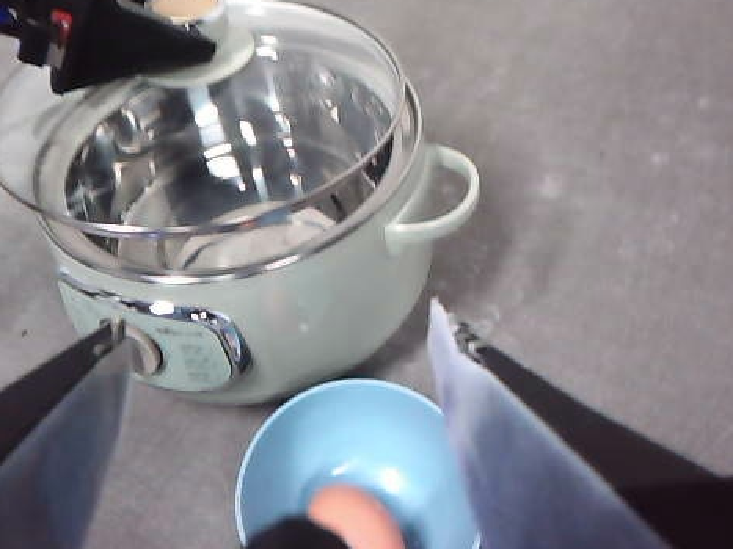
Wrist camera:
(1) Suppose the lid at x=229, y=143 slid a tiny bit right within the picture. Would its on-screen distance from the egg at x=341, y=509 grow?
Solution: No
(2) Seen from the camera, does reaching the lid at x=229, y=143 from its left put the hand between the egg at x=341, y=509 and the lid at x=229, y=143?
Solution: No
